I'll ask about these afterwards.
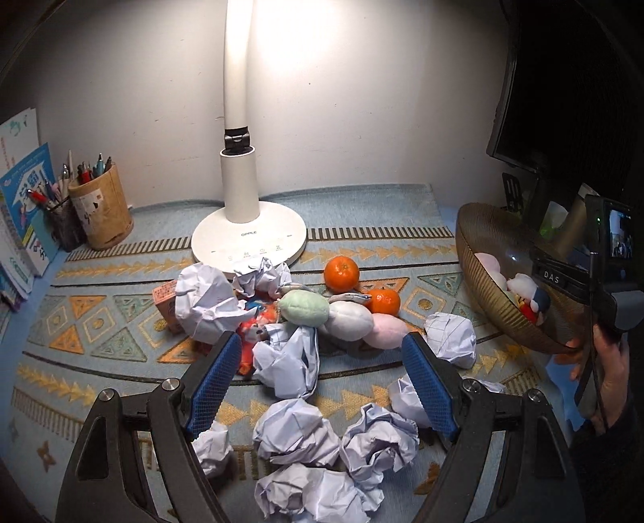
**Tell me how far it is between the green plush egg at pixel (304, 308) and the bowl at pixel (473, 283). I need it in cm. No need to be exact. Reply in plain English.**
The distance is about 19 cm.

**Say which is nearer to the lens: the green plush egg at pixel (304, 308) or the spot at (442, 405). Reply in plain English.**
Going with the spot at (442, 405).

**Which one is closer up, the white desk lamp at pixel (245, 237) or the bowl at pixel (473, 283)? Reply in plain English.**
Closer: the bowl

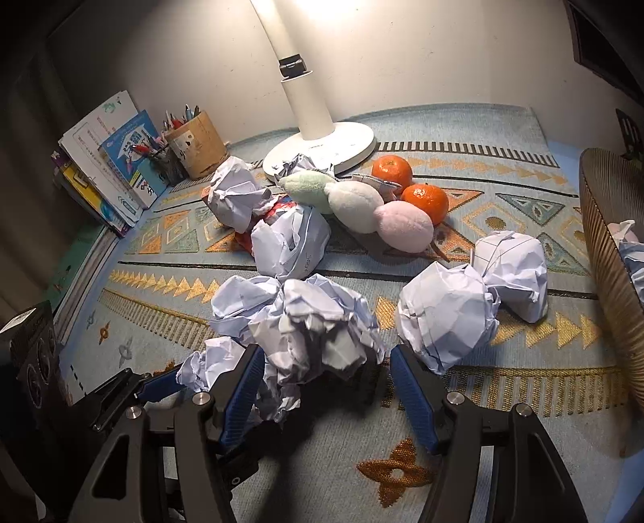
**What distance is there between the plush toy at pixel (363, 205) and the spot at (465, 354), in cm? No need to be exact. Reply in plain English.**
Looks like 10 cm.

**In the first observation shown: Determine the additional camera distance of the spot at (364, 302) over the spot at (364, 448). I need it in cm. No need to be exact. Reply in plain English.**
10 cm behind.

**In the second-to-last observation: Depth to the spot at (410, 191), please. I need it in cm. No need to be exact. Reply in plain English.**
It's about 42 cm away.

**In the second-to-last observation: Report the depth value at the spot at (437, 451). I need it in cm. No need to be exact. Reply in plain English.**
The camera is 15 cm from the spot at (437, 451).

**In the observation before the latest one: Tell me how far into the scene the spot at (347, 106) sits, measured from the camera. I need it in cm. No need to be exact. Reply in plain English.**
Depth: 31 cm.

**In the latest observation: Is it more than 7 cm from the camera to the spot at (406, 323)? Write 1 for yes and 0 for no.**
1

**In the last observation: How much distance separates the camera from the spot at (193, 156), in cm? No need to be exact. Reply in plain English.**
37 cm from the camera.

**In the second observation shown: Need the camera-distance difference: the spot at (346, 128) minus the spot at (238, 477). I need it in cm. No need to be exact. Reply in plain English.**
by 22 cm

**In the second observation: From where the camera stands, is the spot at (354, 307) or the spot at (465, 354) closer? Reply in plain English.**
The spot at (465, 354), I think.

